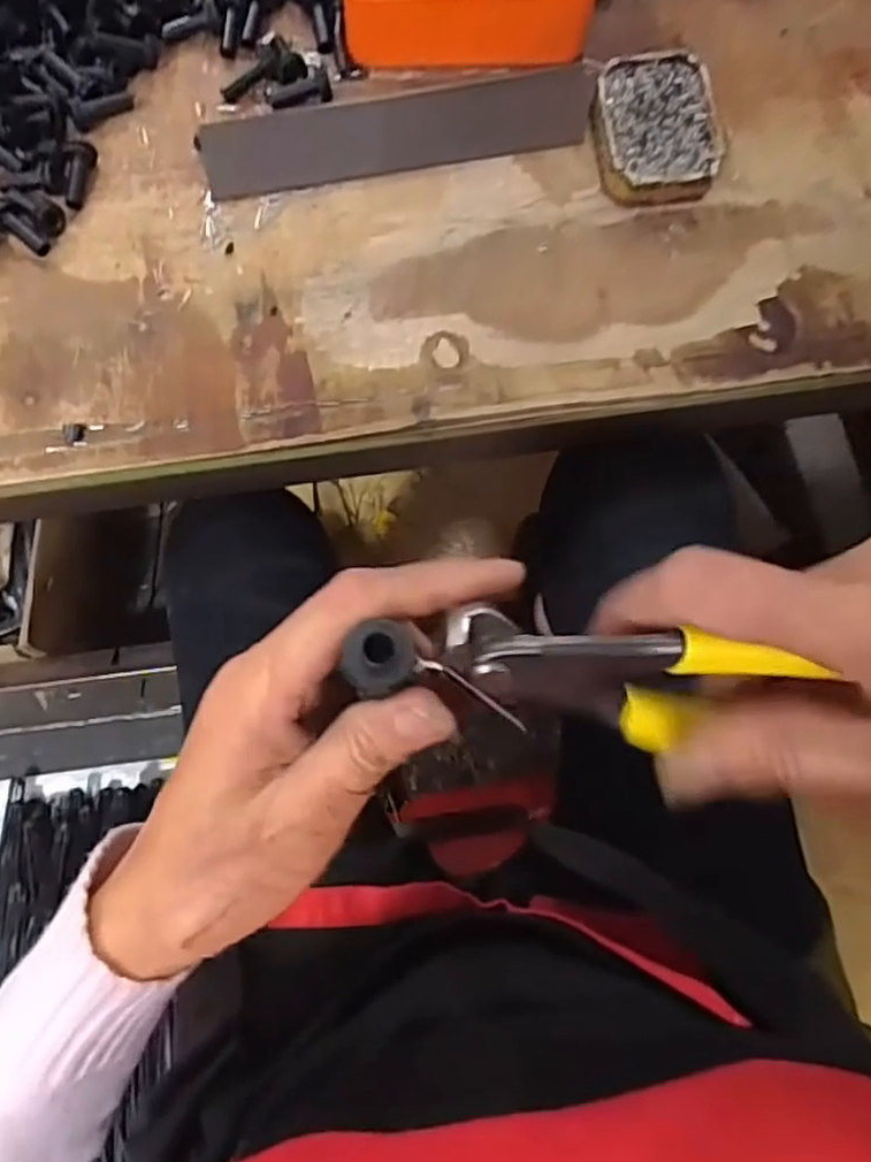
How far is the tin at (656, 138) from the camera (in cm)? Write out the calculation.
Endpoints: (655, 53), (655, 204)
True size ~ 8.5 cm
Size in pixels = 204 - 53 = 151 px
Focal length ~ 760 px
Distance from the camera = focal length * true size / size in pixels = 760 * 8.5 / 151 = 42.8 cm
